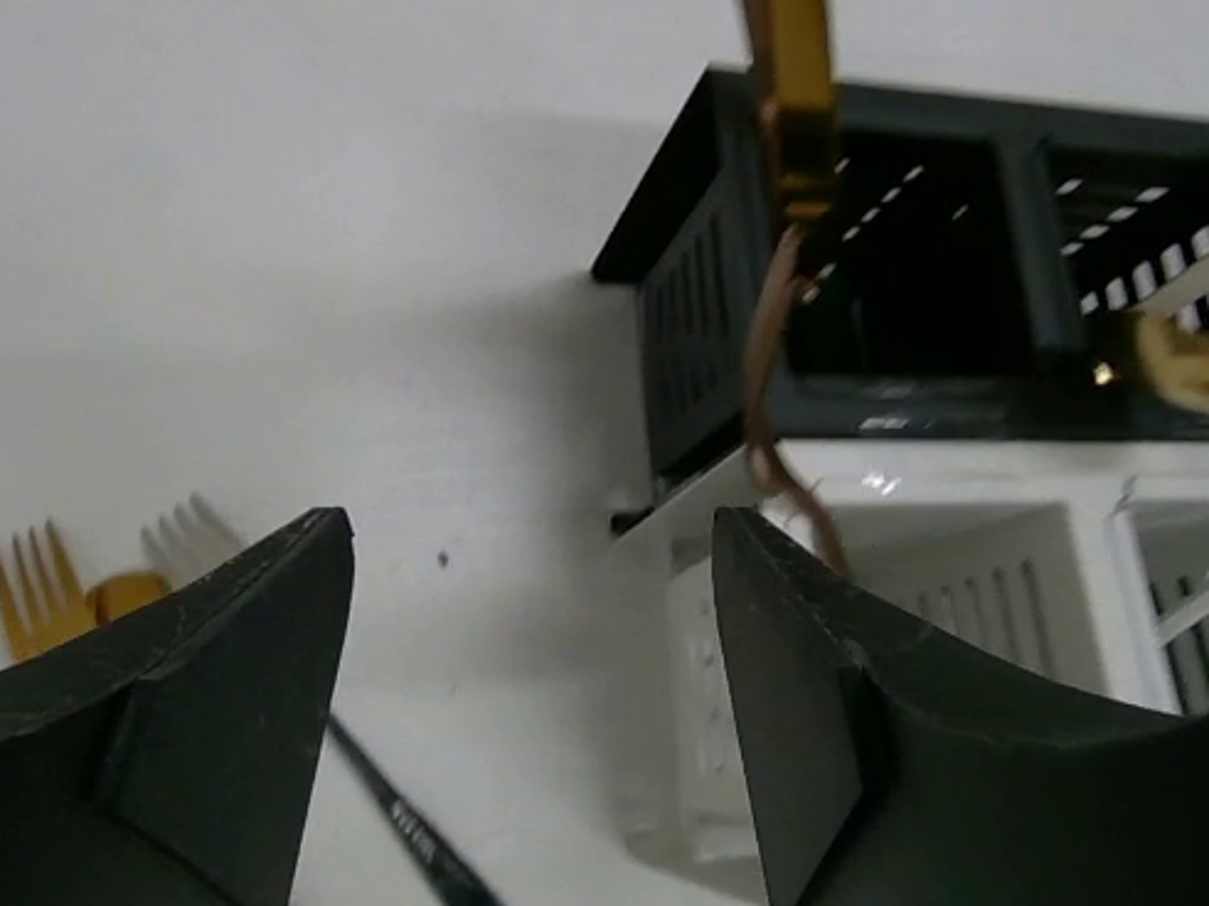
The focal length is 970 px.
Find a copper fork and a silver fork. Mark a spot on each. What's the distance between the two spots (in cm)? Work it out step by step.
Copper fork: pixel (50, 616), depth ≈ 29.1 cm
Silver fork: pixel (193, 537), depth ≈ 31.4 cm
Gap across the image ≈ 4.1 cm
Depth gap = 31.4 − 29.1 = 2.3 cm
Total distance = √(gap across the image² + depth gap²) = √(4.1² + 2.3²) = 4.7 cm
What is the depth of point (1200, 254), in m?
0.312
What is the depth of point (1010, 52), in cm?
47.1
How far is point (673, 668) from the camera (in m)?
0.319
